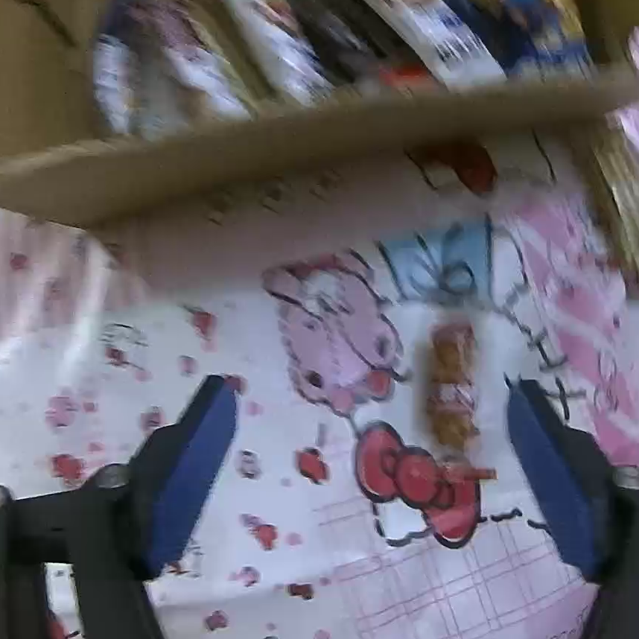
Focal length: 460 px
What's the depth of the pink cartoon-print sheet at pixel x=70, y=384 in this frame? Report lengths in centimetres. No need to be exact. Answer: 15 cm
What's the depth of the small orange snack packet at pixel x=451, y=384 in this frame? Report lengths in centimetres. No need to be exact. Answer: 17 cm
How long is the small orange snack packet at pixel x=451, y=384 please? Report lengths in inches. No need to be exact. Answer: 2 in
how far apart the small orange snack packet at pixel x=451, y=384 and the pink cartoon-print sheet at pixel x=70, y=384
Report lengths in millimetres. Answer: 153 mm
